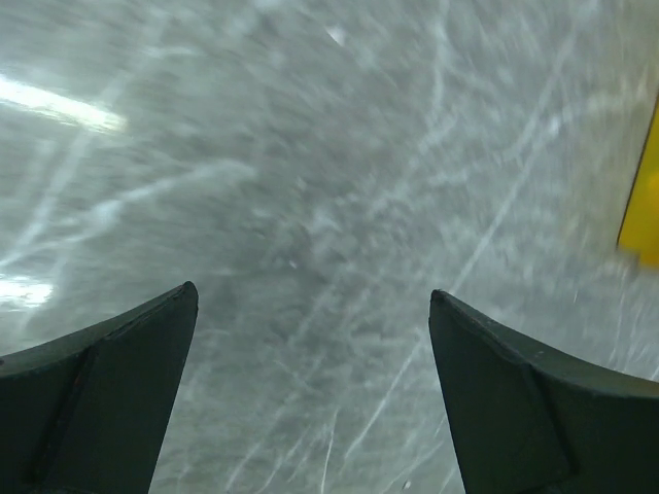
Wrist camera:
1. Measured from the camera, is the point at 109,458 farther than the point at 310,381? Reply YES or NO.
NO.
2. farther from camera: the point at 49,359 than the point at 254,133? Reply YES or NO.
NO.
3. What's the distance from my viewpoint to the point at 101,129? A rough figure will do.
Roughly 22 cm.
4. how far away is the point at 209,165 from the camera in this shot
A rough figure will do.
Roughly 25 cm.
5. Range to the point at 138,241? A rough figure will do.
Roughly 24 cm.
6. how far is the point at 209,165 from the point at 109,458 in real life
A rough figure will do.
Roughly 19 cm.
